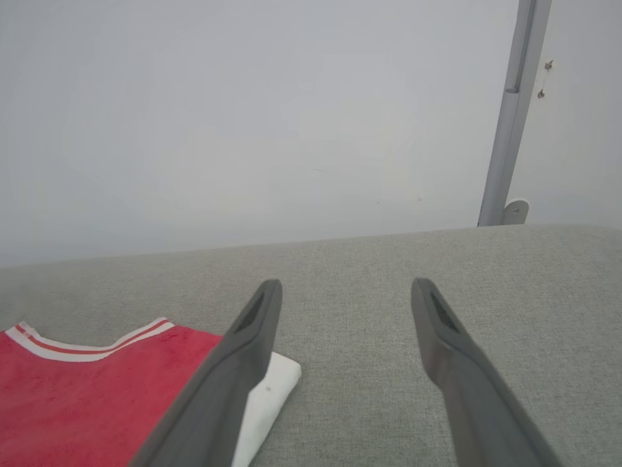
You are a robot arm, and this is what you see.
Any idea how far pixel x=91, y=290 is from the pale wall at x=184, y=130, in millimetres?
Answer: 229
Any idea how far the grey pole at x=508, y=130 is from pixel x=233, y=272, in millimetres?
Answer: 450
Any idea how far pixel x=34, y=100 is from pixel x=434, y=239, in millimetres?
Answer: 534
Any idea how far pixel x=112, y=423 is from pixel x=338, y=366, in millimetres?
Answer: 153
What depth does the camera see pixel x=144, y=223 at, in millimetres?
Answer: 536
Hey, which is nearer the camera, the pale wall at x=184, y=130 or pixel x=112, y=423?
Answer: pixel x=112, y=423
